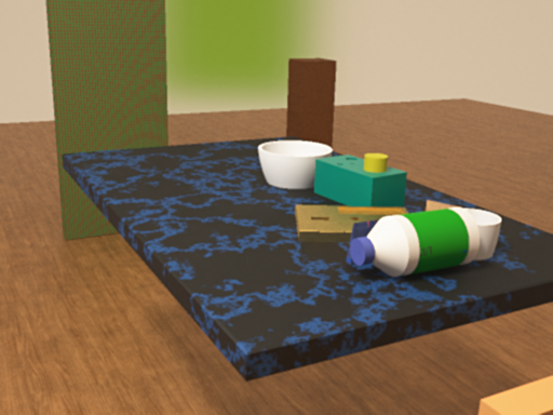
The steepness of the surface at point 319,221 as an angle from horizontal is 2°.
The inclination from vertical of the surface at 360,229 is 0°.
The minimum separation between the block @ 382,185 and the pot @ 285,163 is 10 millimetres.
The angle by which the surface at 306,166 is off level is 79°.
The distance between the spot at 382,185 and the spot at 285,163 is 175 millimetres.
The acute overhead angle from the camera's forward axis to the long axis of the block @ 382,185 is 35°.
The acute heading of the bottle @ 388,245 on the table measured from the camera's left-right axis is 26°.
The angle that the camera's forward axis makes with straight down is 73°.
